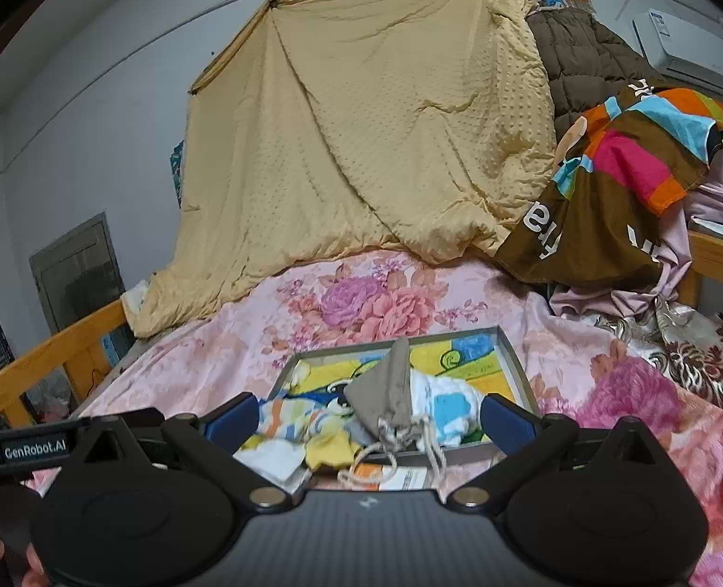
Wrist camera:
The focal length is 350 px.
Out of the grey drawstring pouch located at [389, 389] and the paper slip located at [395, 481], closest to the camera is the paper slip.
Straight-line distance, the shallow grey tray located at [513, 356] to the grey drawstring pouch located at [389, 389]: 7.9 inches.
The range from the camera to the white-and-blue cloth located at [447, 403] is 13.9 inches.
The camera sees the striped soft cloth located at [295, 419] at a depth of 15.0 inches.
The shallow grey tray located at [513, 356] lies at roughly 17.7 inches from the camera.
The distance between the lens and pixel [375, 269] is 29.1 inches.
Pixel [601, 240] sits 16.6 inches from the camera.
Pixel [253, 56] has a depth from the camera of 39.8 inches.
